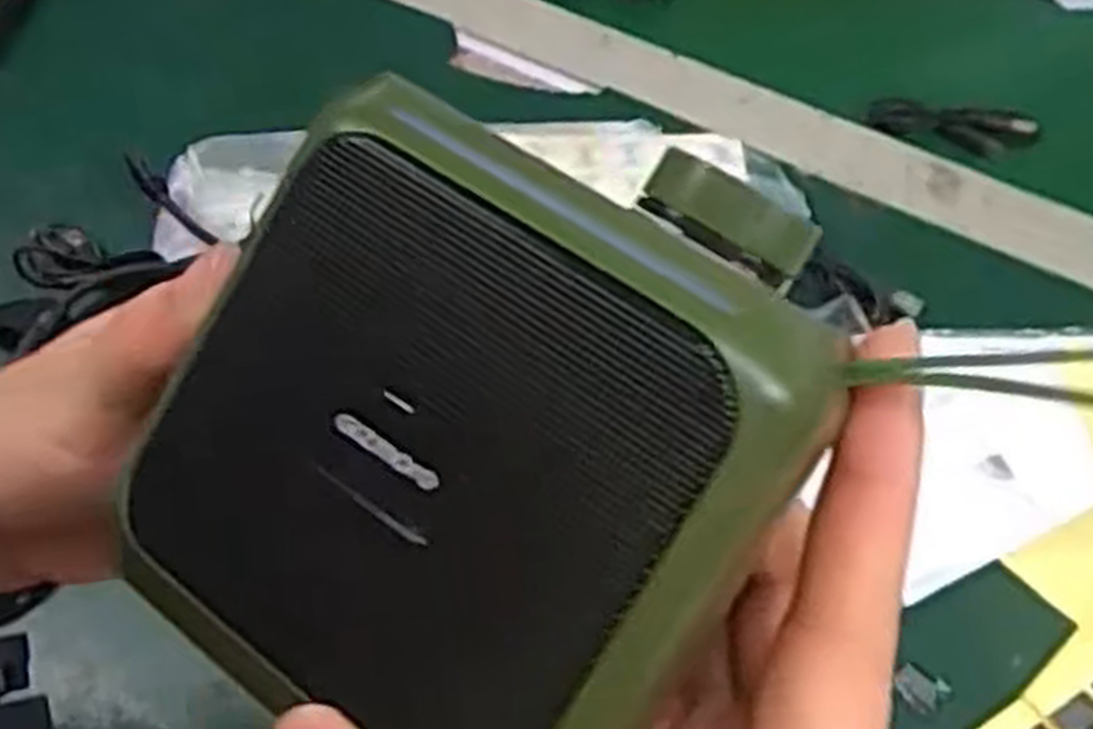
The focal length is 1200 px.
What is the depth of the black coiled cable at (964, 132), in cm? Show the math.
Opposite edges: (864, 118), (1039, 137)
Real size ≈ 8.5 cm
Size in pixels = √((1039 − 864)² + (137 − 118)²) = 176 px
Distance from the camera = focal length × real size / size in pixels = 1200 × 8.5 / 176 = 58.0 cm
